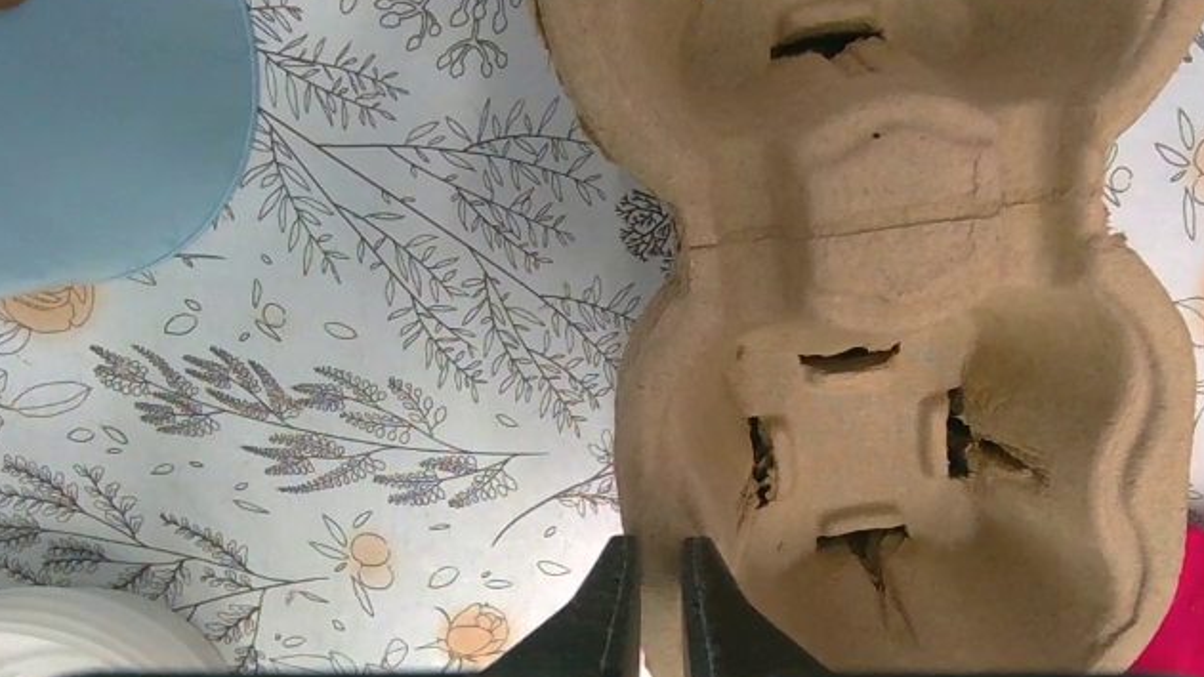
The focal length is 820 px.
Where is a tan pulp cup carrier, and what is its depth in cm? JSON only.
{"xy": [903, 416], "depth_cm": 18.4}
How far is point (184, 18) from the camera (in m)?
0.16
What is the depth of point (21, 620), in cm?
19.5
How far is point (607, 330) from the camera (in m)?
0.21
